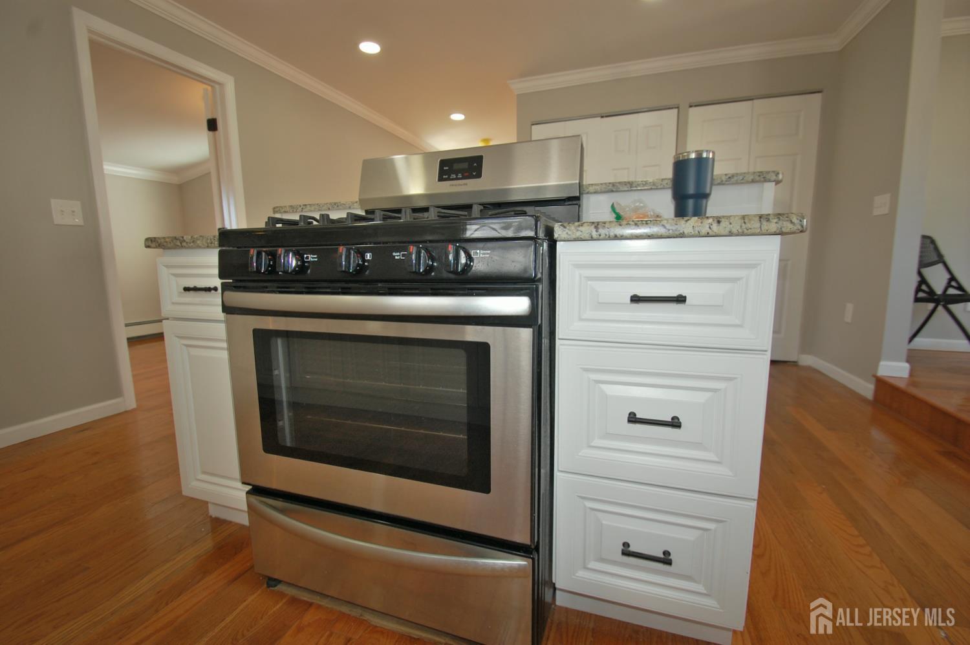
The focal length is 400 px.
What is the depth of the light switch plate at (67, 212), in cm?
206.9
